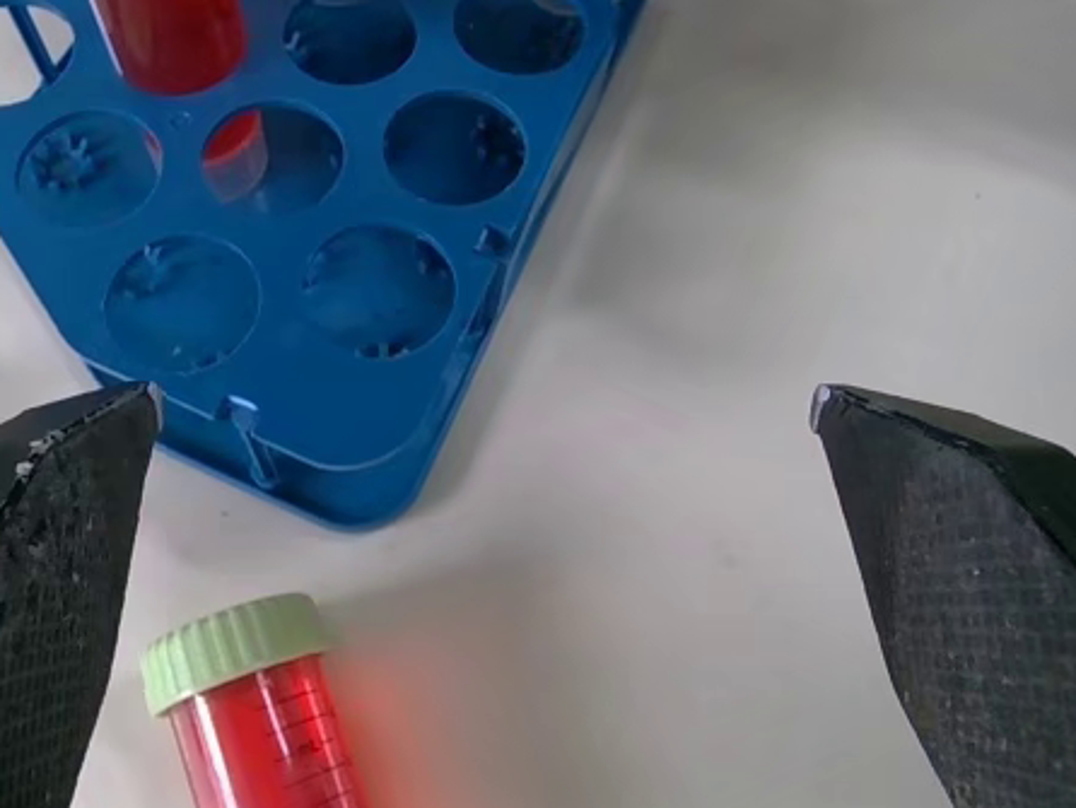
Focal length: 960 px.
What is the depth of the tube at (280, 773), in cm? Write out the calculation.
Actual size ≈ 2.7 cm
Edges: (193, 798), (351, 753)
Size in the image = √((351 − 193)² + (798 − 753)²) = 164 px
Depth = focal length × actual size / size in the image = 960 × 2.7 / 164 = 15.8 cm
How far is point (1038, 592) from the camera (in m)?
0.066
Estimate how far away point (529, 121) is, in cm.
18.5
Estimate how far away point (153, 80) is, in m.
0.184
